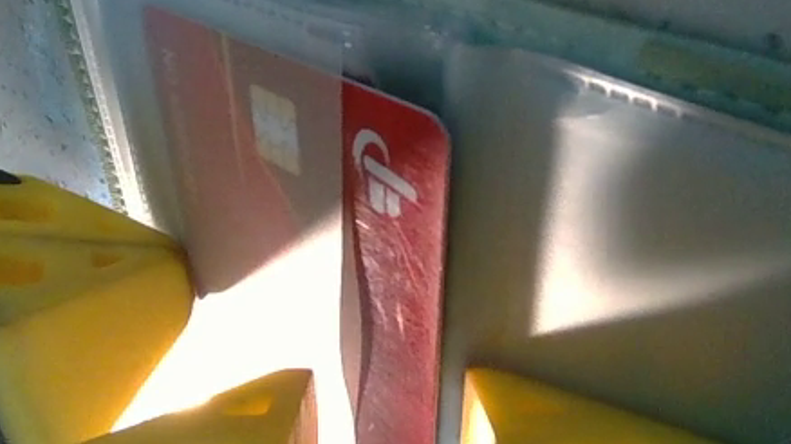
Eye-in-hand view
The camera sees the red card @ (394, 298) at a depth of 9 centimetres.
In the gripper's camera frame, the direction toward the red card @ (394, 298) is up.
